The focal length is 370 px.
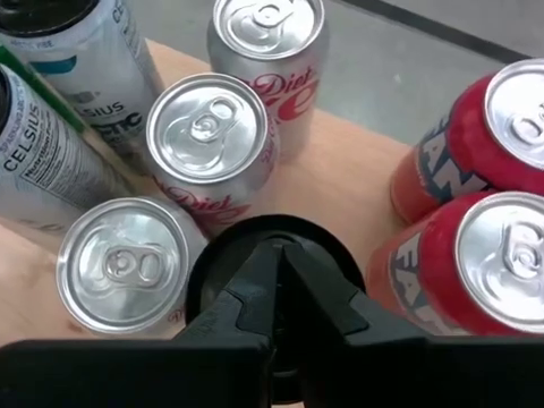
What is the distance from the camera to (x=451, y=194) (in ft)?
0.643

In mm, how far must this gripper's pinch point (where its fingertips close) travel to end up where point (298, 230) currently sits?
16

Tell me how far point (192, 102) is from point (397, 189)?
0.514ft

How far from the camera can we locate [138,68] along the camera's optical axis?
0.594ft

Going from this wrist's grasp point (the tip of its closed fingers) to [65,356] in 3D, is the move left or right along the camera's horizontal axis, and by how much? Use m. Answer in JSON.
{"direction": "left", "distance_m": 0.023}

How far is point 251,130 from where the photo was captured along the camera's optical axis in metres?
0.164

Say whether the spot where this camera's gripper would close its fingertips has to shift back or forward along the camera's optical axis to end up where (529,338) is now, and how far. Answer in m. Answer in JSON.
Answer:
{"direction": "back", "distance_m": 0.072}

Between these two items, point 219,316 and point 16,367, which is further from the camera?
point 219,316

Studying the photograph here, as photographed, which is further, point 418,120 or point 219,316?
point 418,120

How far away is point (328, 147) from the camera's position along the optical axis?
29.1 cm

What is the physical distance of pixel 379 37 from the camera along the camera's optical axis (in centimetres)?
148.5

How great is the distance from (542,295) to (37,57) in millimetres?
219

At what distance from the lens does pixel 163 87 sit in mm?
223

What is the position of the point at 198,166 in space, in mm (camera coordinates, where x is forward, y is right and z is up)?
(157, -32, 16)

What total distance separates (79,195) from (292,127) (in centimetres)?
12.9

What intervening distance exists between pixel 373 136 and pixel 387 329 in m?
0.250

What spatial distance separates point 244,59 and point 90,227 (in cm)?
10.3

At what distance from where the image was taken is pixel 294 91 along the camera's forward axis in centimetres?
19.1

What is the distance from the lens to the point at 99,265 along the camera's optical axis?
0.143 meters

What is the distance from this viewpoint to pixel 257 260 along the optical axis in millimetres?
92

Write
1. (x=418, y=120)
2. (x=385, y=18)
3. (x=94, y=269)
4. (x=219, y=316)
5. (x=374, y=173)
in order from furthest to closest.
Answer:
(x=385, y=18) > (x=418, y=120) > (x=374, y=173) > (x=94, y=269) > (x=219, y=316)

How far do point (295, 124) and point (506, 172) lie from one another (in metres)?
0.115

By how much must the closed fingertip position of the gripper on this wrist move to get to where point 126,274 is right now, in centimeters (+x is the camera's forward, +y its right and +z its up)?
(3.2, -6.2, -1.1)

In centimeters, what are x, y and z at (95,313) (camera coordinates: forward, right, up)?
(14.0, -6.9, -4.3)

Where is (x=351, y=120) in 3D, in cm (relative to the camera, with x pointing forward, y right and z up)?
(138.2, 29.4, 31.0)

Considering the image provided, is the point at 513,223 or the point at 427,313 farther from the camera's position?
the point at 427,313

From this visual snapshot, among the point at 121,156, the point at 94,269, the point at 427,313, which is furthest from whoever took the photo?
the point at 121,156
